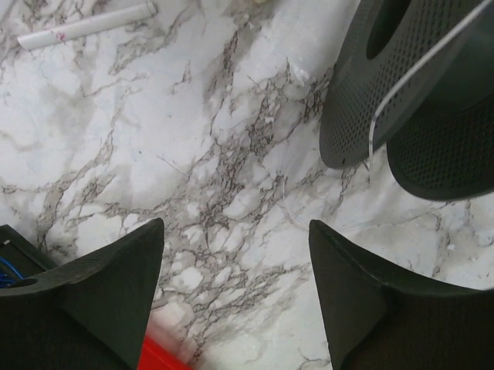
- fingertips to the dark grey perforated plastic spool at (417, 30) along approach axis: 5.7 centimetres
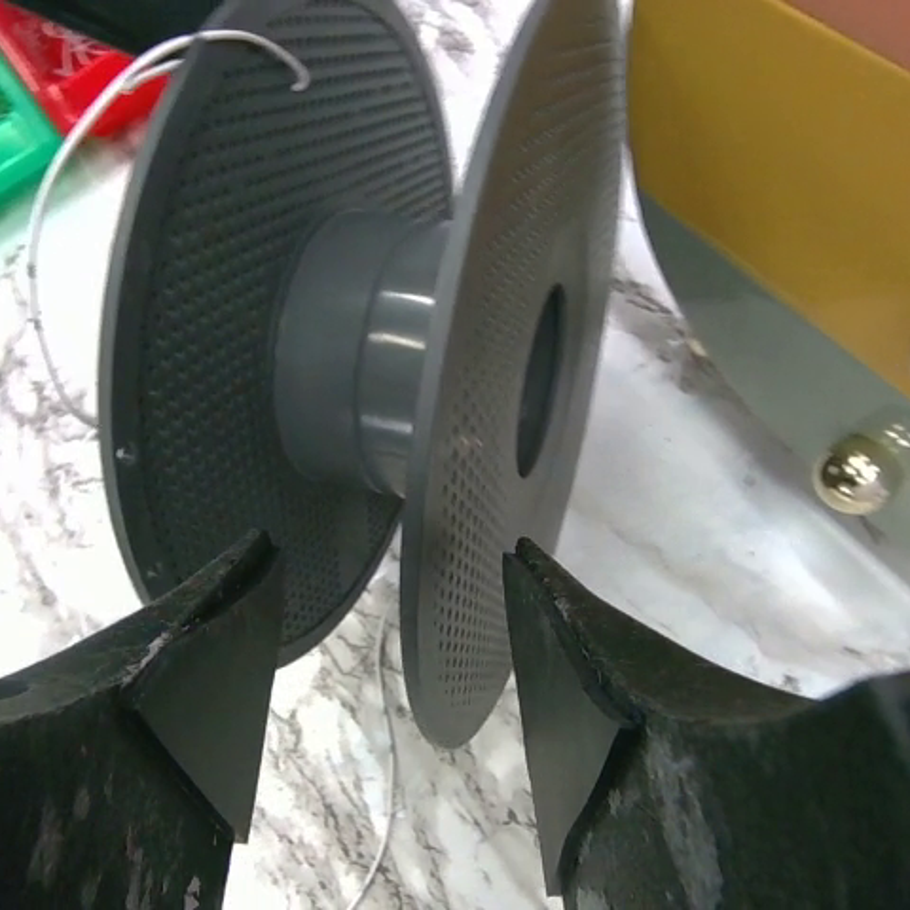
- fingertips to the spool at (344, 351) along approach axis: 5.2 centimetres
